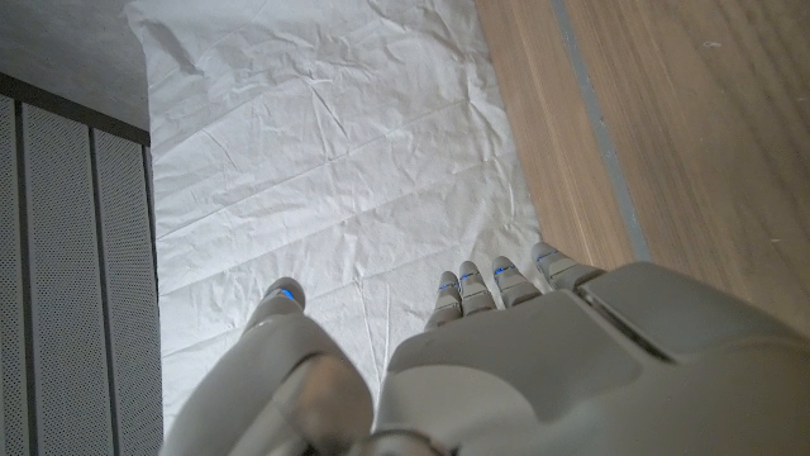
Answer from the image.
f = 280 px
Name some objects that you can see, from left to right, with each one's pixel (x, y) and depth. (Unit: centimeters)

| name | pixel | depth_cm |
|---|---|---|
| gray perforated panel | [125, 227] | 118.9 |
| white cloth sheet | [357, 152] | 55.3 |

